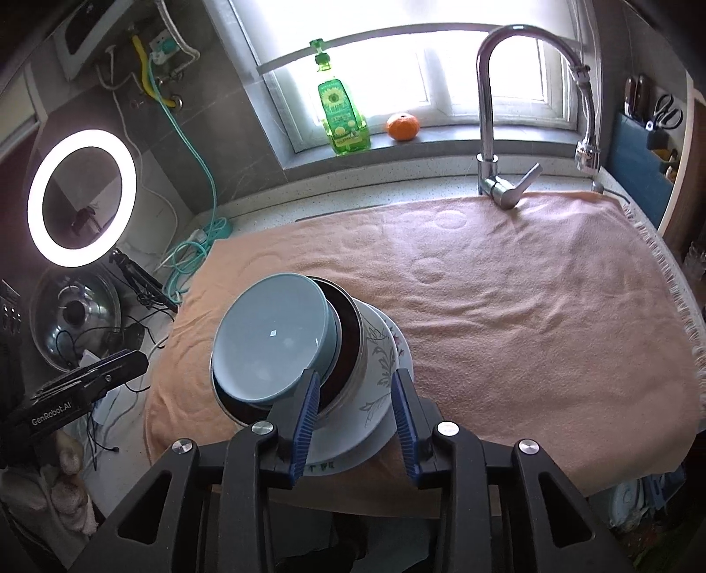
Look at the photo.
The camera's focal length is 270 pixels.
blue bowl visible = 1
depth at the point at x=230, y=399 (mm) = 194
the point at x=513, y=359 to the point at x=172, y=407 straight line (mm) = 465
green soap bottle pixel = x=340, y=115
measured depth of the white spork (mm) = not in this picture
the metal bowl at x=349, y=331 range from camera (mm) = 202
the faucet depth (mm) = 326
